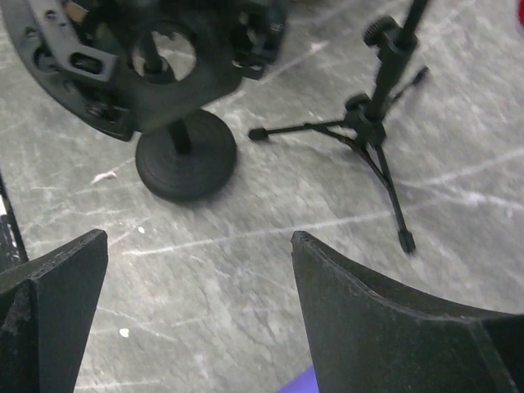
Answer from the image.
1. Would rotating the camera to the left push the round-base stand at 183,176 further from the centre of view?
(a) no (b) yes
a
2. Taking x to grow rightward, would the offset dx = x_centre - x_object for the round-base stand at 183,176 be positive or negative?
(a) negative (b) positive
b
